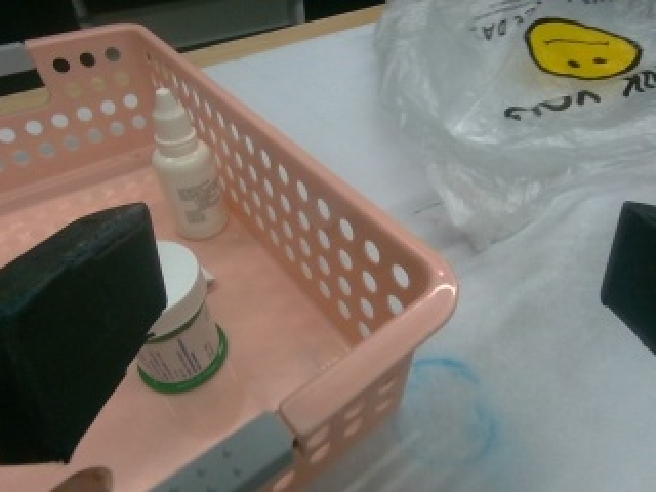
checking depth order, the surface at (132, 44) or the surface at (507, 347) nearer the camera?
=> surface at (507, 347)
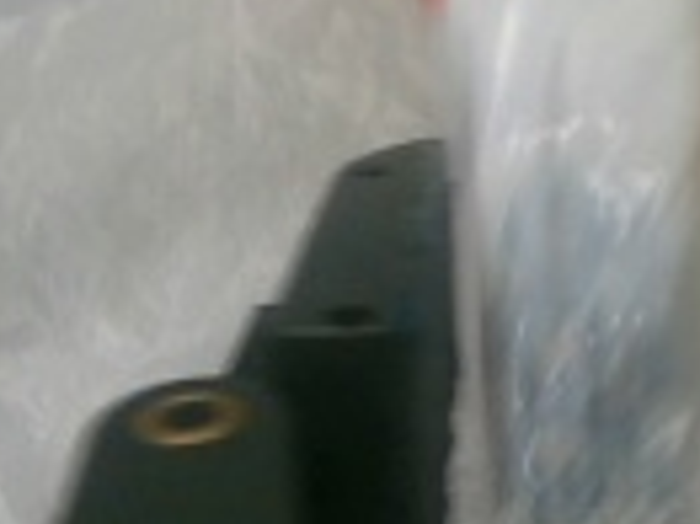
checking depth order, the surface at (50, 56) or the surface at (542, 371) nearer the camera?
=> surface at (542, 371)
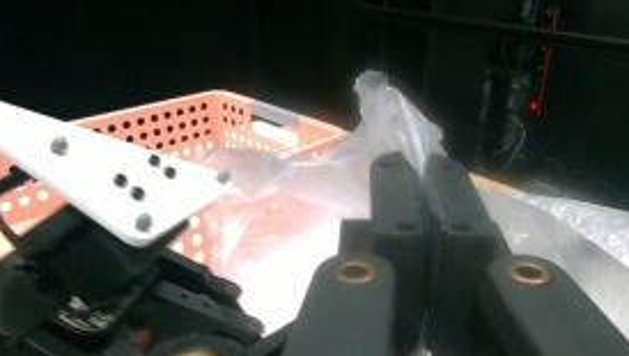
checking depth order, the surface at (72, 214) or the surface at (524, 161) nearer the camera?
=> surface at (72, 214)
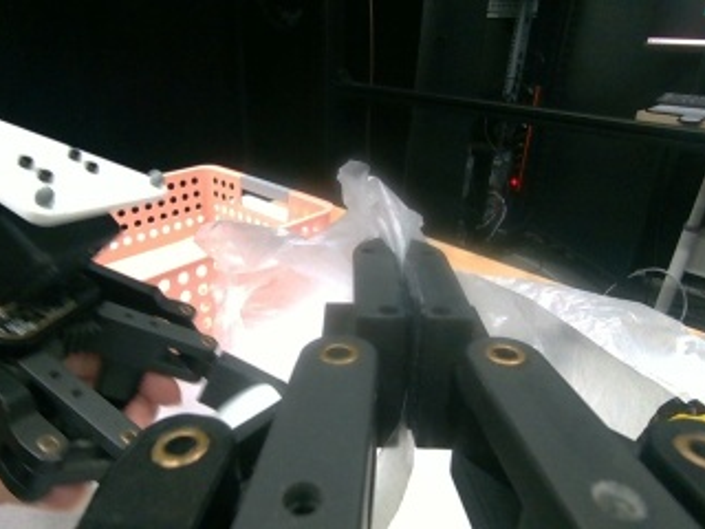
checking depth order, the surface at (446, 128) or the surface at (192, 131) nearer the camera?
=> surface at (192, 131)
